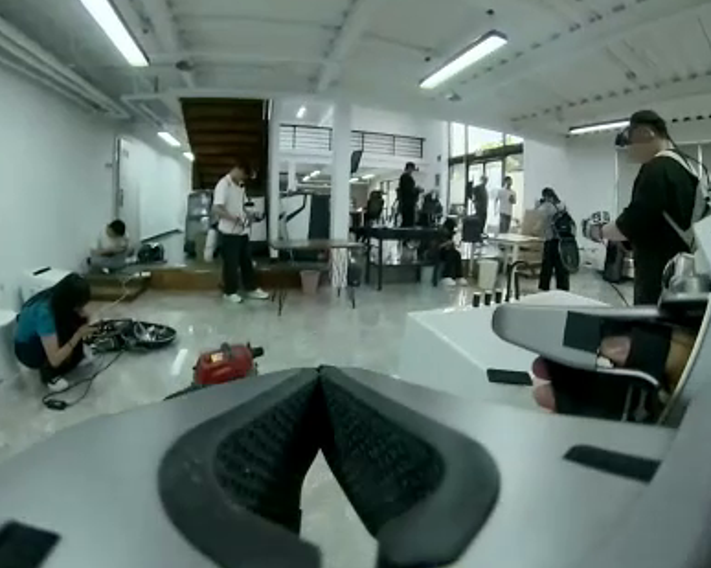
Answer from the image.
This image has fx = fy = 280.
> how far is the spot at (96, 363) from the spot at (98, 385) in real life
(A) 0.5 m
(B) 1.0 m
(C) 0.3 m
(D) 0.1 m
(C)
> Find the distance between the spot at (272, 223) and the camera.
(A) 1.9 m
(B) 3.6 m
(B)
> Range to the spot at (179, 258)?
(A) 0.9 m
(B) 1.7 m
(C) 3.3 m
(D) 0.5 m
(C)
> How far are the spot at (142, 133) and the spot at (430, 293) from each other?
(A) 3.1 m
(B) 5.1 m
(C) 14.4 m
(D) 8.6 m
(B)
> Where along the depth axis is the spot at (531, 170), counting from the camera?
(A) 3.0 m
(B) 4.6 m
(C) 7.0 m
(D) 1.9 m
(B)
